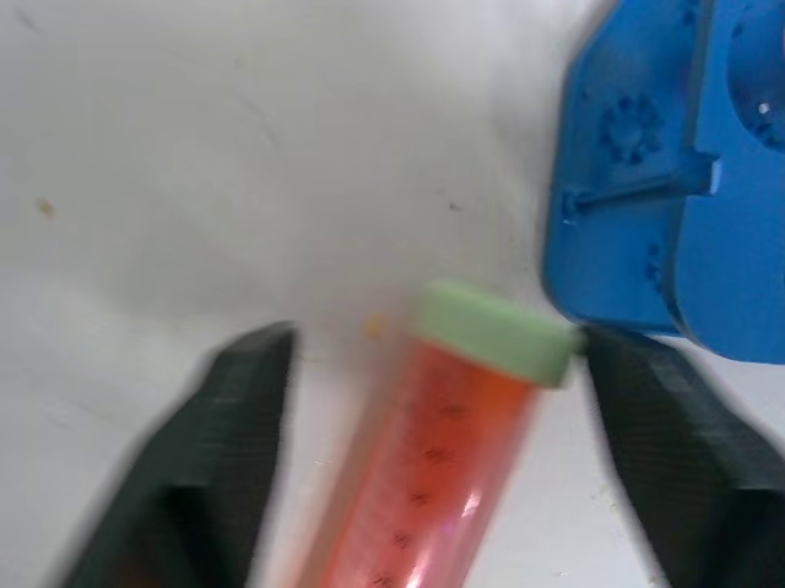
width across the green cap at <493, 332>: 0.6 inches.
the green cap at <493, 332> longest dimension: 1.4 inches.
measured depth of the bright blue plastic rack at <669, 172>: 3.5 inches.
